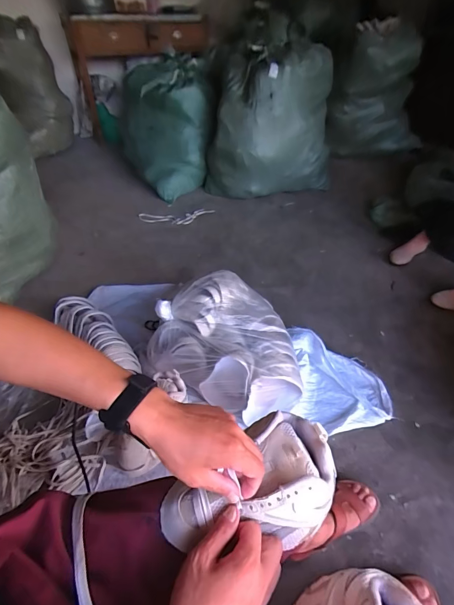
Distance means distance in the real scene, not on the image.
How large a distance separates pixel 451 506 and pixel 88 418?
3.045 feet

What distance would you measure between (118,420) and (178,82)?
5.418 ft

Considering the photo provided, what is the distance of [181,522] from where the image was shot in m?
0.361

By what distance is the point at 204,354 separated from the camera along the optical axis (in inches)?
34.35

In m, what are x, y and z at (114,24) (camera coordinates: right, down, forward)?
(-0.474, -1.170, 1.393)

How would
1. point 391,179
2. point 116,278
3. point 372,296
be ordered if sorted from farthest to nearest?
point 391,179
point 116,278
point 372,296

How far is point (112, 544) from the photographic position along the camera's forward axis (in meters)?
0.362

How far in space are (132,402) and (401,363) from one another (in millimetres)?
1035

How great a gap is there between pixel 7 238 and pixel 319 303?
1.133 metres

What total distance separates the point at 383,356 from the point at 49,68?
2.147m

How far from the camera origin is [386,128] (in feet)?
6.429

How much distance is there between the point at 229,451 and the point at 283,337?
68.7 centimetres

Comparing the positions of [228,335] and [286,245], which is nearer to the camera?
[228,335]

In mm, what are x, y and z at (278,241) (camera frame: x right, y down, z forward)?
(236, -281, 1536)

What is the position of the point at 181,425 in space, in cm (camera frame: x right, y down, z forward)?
(-4.8, 12.8, 34.3)

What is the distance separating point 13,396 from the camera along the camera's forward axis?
963 mm

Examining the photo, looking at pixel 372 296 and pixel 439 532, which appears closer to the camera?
pixel 439 532

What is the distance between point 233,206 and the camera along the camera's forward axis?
176.5 centimetres

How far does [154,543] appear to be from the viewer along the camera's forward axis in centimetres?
36.7

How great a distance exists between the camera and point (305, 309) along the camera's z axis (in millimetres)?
1290

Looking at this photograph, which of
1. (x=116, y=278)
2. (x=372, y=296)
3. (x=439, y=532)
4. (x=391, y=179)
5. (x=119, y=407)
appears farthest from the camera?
(x=391, y=179)

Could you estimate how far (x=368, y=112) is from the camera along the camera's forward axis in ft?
6.131

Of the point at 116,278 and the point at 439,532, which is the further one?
the point at 116,278
